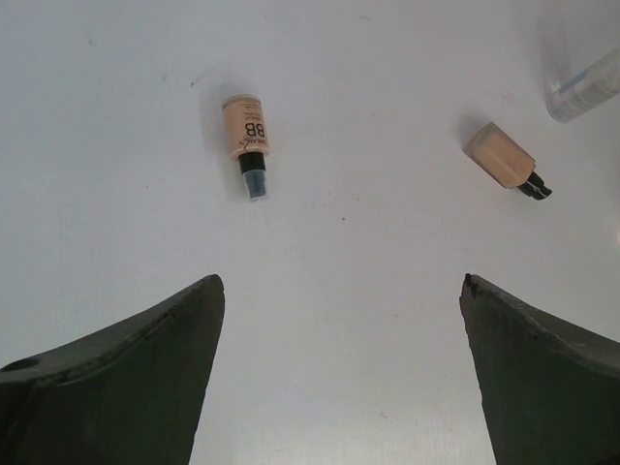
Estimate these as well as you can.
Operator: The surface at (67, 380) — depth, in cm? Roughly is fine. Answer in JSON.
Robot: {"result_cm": 7}
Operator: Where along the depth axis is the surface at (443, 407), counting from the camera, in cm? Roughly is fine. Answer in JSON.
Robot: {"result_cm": 40}
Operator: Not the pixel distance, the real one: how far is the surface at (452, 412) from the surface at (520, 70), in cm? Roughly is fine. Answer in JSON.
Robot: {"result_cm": 40}
